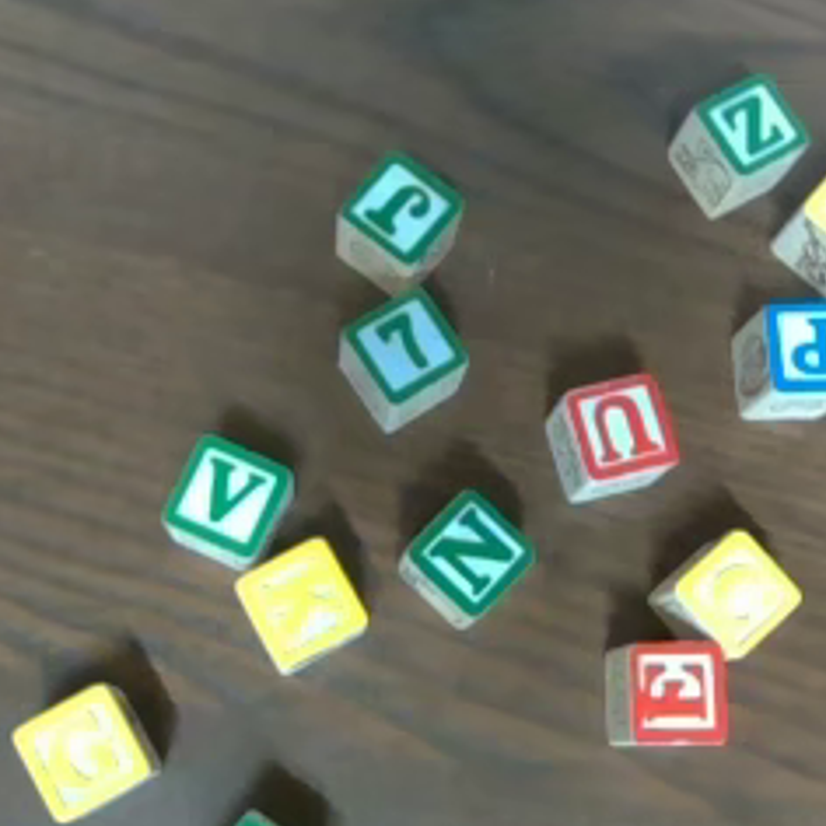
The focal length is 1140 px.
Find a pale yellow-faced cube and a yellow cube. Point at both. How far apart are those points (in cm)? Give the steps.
Pale yellow-faced cube: pixel (295, 589), depth ≈ 33.5 cm
Yellow cube: pixel (722, 600), depth ≈ 34.5 cm
Offset across the image ≈ 12.8 cm
Depth offset = 34.5 − 33.5 = 1.0 cm
Distance = √(offset across the image² + depth offset²) = √(12.8² + 1.0²) = 12.8 cm
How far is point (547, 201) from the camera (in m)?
0.40
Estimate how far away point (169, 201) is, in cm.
38.6
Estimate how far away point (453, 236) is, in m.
0.38
